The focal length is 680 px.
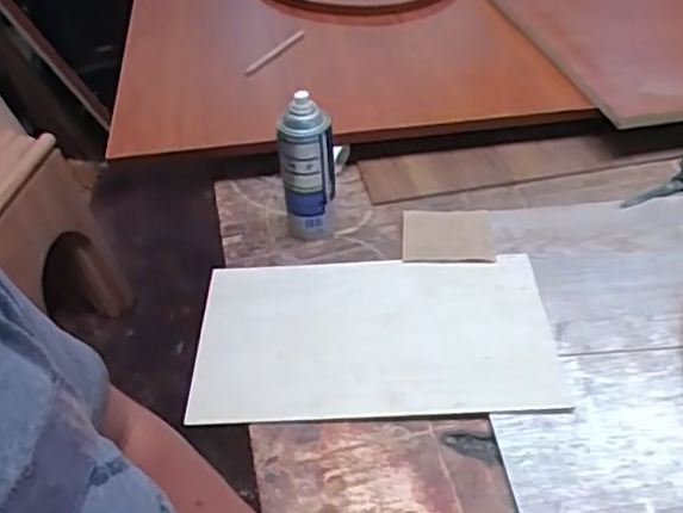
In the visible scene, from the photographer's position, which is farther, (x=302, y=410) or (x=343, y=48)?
(x=343, y=48)

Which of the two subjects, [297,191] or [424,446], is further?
[297,191]

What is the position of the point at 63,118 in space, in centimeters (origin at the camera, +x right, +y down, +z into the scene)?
(-95.7, -47.4, 233.4)

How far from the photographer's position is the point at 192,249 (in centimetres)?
216.1

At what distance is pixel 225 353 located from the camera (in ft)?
2.41

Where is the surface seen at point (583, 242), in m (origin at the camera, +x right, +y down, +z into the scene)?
(0.294, -0.017, 0.824)

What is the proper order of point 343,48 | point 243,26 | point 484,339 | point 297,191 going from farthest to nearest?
point 243,26, point 343,48, point 297,191, point 484,339

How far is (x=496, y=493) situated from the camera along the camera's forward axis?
0.60 metres

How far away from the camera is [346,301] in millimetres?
767

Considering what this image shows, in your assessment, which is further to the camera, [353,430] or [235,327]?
[235,327]

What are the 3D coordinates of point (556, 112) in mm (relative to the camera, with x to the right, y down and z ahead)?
(295, -197, 931)

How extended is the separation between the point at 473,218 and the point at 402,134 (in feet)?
0.54

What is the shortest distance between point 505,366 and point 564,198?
30.4cm

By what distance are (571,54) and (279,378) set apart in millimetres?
686

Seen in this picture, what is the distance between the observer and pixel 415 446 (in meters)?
0.64

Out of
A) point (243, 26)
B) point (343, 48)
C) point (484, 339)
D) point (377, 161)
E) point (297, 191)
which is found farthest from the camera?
point (243, 26)

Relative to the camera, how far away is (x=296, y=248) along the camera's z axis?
85.8 cm

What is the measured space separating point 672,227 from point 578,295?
18.6 centimetres

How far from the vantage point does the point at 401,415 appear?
2.155 ft

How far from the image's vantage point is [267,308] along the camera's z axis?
780 mm

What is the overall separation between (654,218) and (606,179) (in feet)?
0.29

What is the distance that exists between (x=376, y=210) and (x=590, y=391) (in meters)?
0.36

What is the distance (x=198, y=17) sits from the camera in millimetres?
1466
